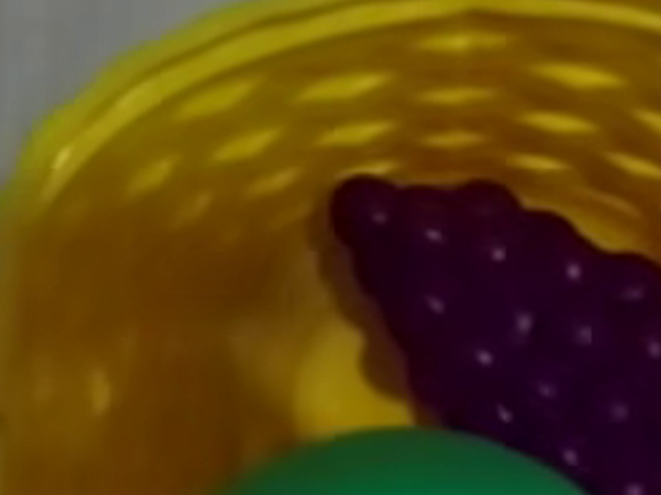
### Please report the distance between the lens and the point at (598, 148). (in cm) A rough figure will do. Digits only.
25

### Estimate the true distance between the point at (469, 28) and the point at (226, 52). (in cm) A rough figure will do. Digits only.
5

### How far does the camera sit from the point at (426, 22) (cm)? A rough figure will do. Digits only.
22

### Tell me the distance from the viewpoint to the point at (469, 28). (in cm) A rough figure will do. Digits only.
23

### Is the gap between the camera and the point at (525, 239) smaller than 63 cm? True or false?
true

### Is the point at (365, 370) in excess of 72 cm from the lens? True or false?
false

